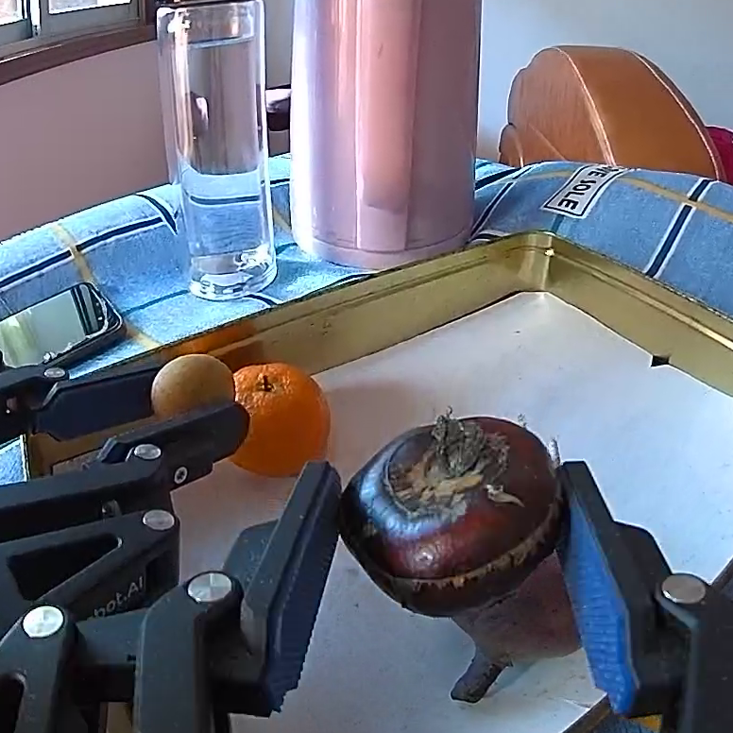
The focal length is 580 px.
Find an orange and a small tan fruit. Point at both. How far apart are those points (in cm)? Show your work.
Orange: pixel (284, 402), depth: about 20.8 cm
Small tan fruit: pixel (196, 382), depth: about 16.8 cm
Offset in the image plane: about 2.1 cm
Depth offset = 20.8 - 16.8 = 4.0 cm
Distance = sqrt(offset in the image plane^2 + depth offset^2) = sqrt(2.1^2 + 4.0^2) = 4.5 cm
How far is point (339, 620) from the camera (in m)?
0.167
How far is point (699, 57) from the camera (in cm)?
213.2
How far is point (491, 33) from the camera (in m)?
2.164
